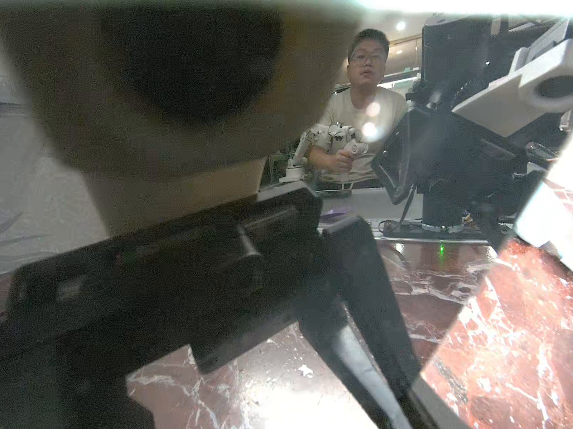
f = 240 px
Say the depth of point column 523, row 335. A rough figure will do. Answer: about 188 mm
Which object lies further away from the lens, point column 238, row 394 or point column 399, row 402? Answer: point column 238, row 394
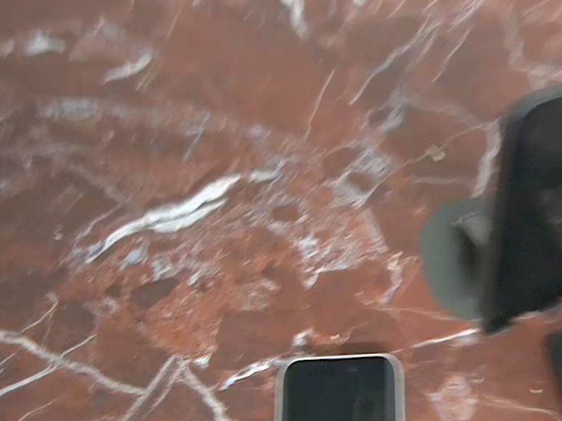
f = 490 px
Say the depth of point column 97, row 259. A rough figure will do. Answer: about 354 mm
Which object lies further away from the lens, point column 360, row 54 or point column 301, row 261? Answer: point column 360, row 54
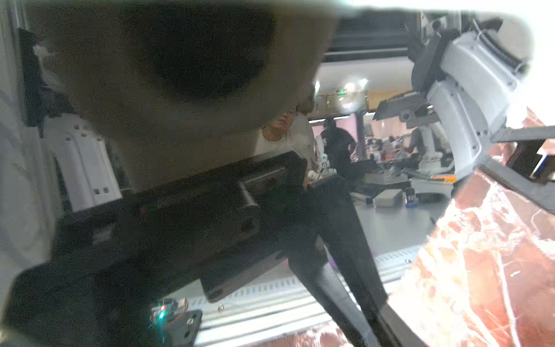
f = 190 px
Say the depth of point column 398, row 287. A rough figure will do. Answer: about 234 mm
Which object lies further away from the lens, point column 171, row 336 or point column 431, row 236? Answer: point column 431, row 236
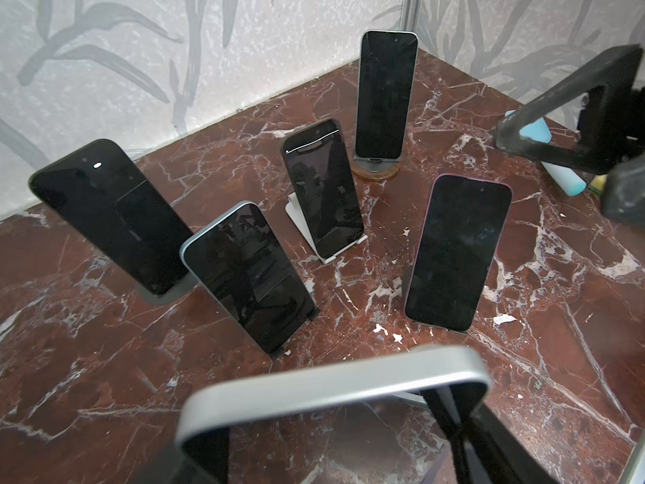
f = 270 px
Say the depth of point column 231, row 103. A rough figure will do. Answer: about 573 mm
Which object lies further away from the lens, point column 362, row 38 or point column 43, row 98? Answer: point column 43, row 98
